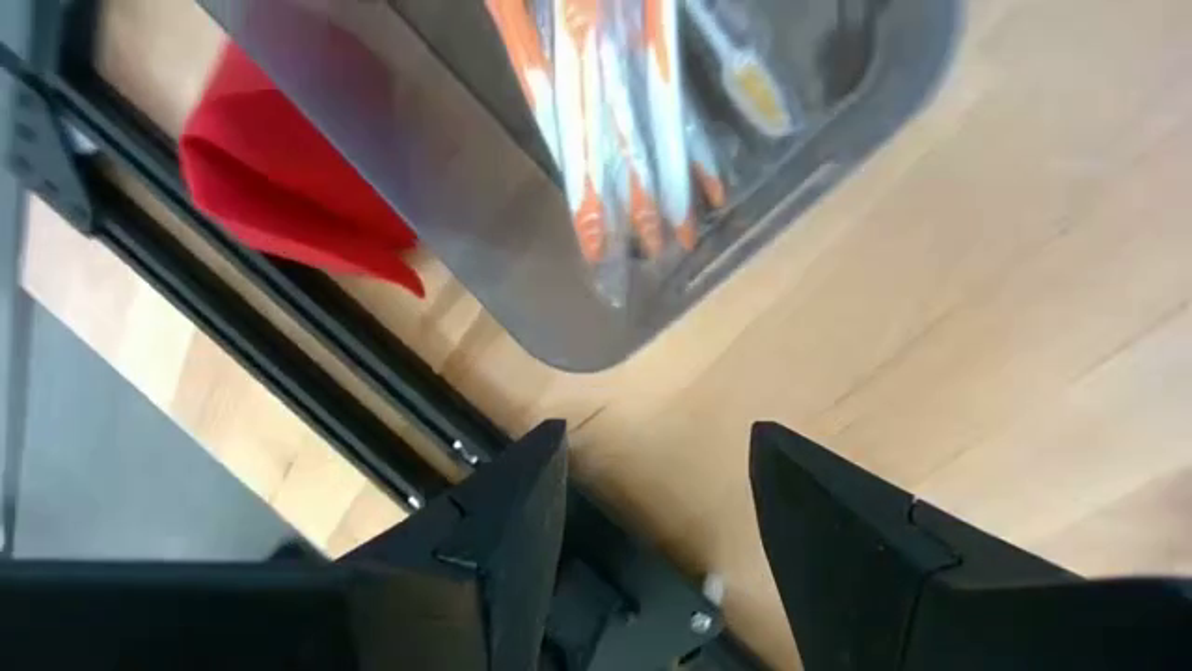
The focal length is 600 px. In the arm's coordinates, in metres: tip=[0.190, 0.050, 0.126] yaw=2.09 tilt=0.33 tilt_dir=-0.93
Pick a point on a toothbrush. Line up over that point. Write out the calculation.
Toothbrush: pixel (578, 36)
Going straight down, the gripper lands at: (748, 260)
Error right in the picture ≈ -0.045 m
Error up in the picture ≈ 0.074 m
Picture right, in the arm's axes = (cos(yaw), sin(yaw)) = (cos(2.09), sin(2.09)) = (-0.496, 0.868)
Picture up, in the arm's axes = (-sin(yaw), cos(yaw)) = (-0.868, -0.496)
Move = error right × picture right + error up × picture up = -0.045 × (-0.496, 0.868) + 0.074 × (-0.868, -0.496) = (-0.042, -0.076) m
Goal = tip + move = (0.190, 0.050) + (-0.042, -0.076) = (0.148, -0.026) m
Length of the move = √((-0.042)² + (-0.076)²) = 0.087 m
Lined up already (within 0.02 m)? 0.087 ≥ 0.02, so no
